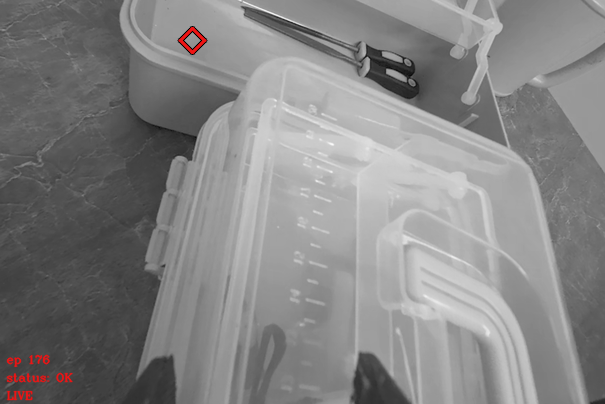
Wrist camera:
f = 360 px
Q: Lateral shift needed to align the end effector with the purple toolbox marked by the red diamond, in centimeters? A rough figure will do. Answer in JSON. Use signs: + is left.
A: {"left_cm": 5}
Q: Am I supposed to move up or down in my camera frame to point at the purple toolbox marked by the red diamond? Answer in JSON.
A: {"result": "up"}
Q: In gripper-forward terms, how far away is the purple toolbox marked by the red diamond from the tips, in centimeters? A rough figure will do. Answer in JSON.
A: {"result_cm": 23}
